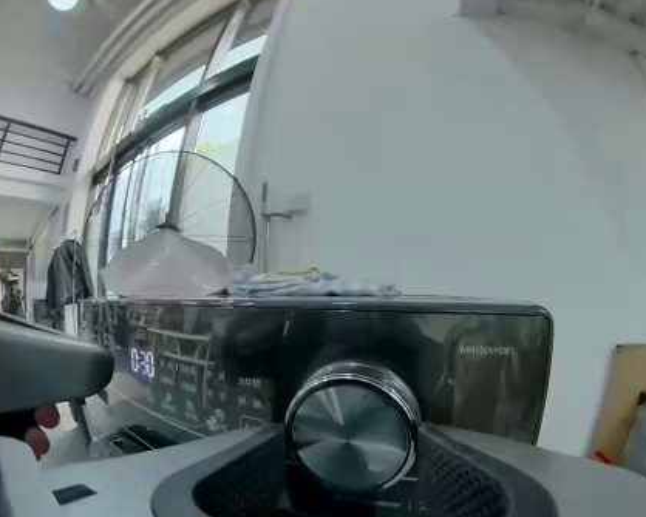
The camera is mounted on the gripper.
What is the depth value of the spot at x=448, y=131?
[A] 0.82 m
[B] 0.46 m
A
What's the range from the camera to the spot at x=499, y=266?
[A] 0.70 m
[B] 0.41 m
A
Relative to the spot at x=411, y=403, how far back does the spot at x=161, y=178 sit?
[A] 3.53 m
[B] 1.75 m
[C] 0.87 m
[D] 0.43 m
B
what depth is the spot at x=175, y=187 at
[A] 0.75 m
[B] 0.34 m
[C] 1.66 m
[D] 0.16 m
C
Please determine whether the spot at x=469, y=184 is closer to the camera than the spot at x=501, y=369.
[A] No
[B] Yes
A
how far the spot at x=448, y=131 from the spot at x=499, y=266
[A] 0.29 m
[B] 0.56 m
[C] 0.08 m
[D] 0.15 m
B
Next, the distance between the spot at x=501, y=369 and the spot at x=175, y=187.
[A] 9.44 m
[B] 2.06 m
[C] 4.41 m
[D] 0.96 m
B
